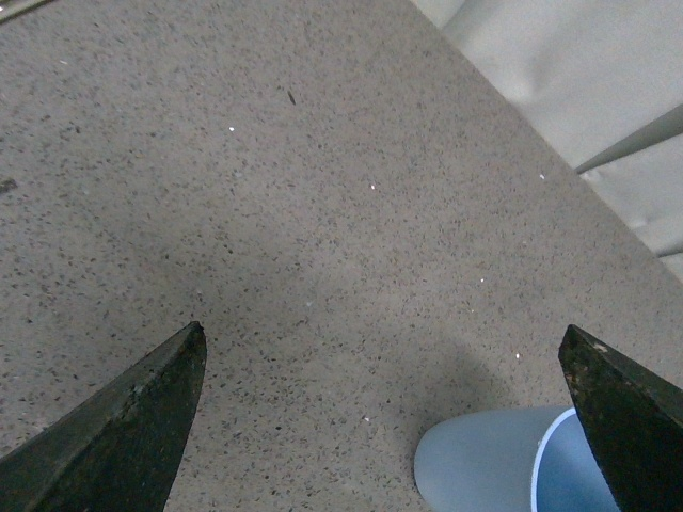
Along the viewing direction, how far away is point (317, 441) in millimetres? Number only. 245
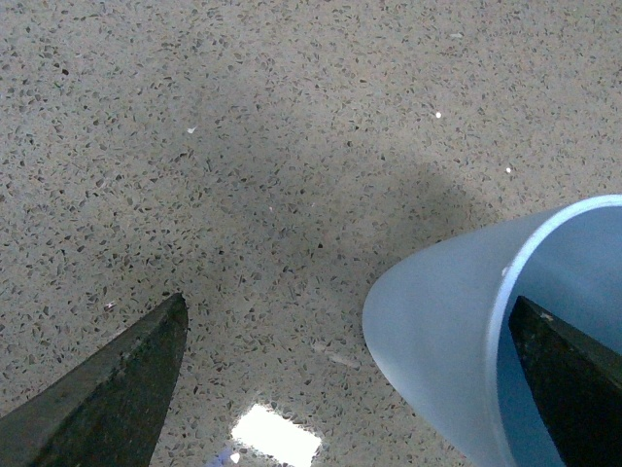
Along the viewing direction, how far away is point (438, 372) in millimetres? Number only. 96
